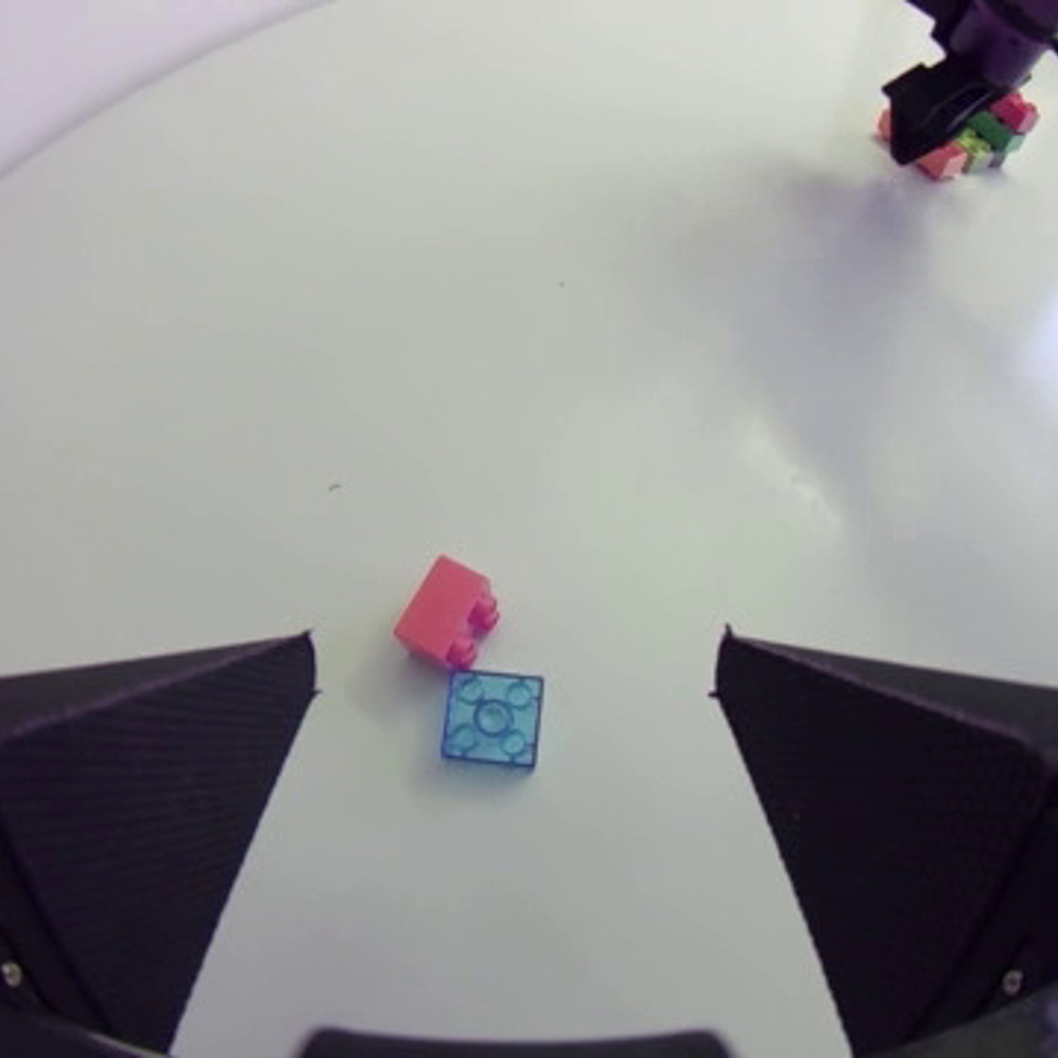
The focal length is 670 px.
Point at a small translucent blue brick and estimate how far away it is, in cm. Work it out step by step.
Pixel: (492, 715)
Edge pixels: (448, 713), (538, 722)
Size in pixels = sqrt((538 - 448)^2 + (722 - 713)^2) = 90 px
True size ≈ 3.0 cm
Distance = focal length * true size / size in pixels = 670 * 3.0 / 90 = 22.3 cm
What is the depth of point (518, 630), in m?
0.241
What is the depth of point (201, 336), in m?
0.313
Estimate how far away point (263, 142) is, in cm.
39.4
